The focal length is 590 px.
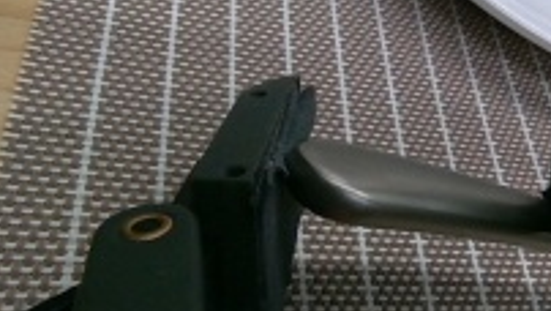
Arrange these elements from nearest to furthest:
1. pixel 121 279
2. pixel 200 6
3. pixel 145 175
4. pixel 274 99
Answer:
pixel 121 279, pixel 274 99, pixel 145 175, pixel 200 6

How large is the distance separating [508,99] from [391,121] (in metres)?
0.04

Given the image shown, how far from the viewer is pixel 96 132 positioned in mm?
115

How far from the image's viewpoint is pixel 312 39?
0.462 ft

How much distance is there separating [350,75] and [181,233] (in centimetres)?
8.1

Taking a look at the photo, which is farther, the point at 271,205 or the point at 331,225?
the point at 331,225

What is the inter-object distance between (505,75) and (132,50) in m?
0.10

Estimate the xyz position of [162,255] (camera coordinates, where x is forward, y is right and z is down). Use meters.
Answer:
(0.065, -0.011, 0.010)

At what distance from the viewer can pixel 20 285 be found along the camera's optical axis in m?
0.10

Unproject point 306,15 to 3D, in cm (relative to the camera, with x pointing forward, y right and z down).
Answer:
(14.4, 0.8, -3.5)

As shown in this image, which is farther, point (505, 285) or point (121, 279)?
point (505, 285)

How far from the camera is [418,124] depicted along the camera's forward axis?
5.41 inches

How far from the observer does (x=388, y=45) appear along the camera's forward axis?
0.15m

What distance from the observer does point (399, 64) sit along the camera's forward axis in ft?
0.48

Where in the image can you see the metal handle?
(415, 189)

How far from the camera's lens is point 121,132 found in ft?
0.38

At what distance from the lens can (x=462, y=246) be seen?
12.4 centimetres

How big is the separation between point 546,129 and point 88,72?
0.367 feet
